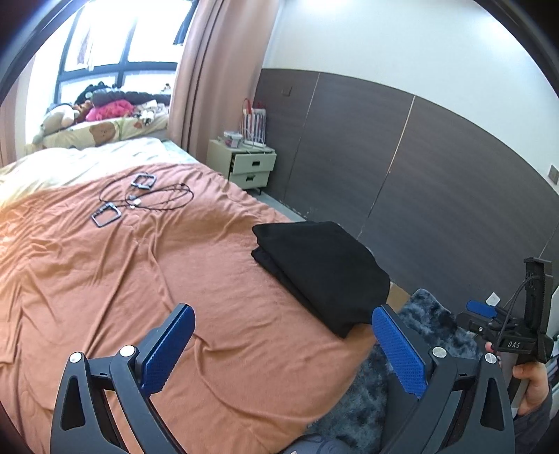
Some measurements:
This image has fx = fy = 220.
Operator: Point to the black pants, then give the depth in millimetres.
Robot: x=321, y=269, 461 mm
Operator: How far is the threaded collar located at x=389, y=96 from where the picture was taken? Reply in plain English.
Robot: I can't spot any threaded collar.
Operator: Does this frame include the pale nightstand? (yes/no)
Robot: yes
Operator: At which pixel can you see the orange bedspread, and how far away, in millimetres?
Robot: x=140, y=279, 377 mm
